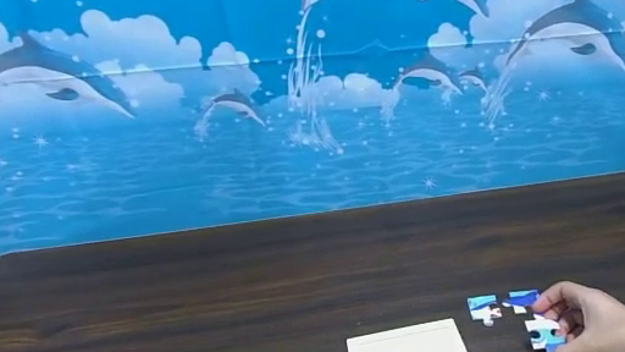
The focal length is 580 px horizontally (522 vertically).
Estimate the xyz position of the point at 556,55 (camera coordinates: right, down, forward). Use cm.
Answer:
(28.5, -15.7, 63.5)

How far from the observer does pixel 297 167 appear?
2.418 feet

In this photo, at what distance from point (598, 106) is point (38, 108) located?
25.89 inches

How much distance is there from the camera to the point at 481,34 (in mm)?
619

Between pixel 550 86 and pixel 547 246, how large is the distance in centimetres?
21.3

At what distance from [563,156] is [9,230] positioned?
712mm

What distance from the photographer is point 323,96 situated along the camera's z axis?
2.211 ft

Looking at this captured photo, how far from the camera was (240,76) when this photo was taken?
2.150 feet

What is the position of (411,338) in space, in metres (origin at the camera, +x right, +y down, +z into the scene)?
(0.098, 0.176, 0.577)

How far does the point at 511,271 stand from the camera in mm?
625

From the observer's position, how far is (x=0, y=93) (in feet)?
2.189

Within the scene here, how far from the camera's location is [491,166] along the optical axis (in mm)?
737

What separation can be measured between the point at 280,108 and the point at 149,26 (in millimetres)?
170

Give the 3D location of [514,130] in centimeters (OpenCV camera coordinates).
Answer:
(25.5, -6.4, 70.1)

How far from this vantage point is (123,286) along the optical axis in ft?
2.360

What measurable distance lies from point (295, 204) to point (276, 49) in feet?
0.783

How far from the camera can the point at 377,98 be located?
673mm
